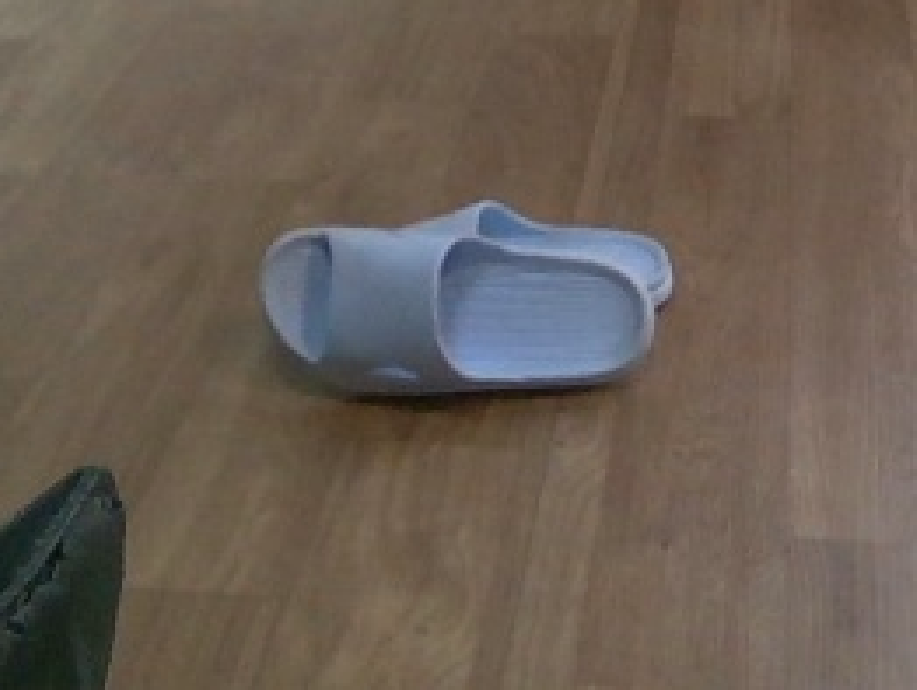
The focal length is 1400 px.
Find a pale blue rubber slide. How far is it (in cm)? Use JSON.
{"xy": [383, 309], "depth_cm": 80.0}
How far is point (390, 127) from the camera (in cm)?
112.4
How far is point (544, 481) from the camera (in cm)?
77.9
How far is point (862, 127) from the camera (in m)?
1.115
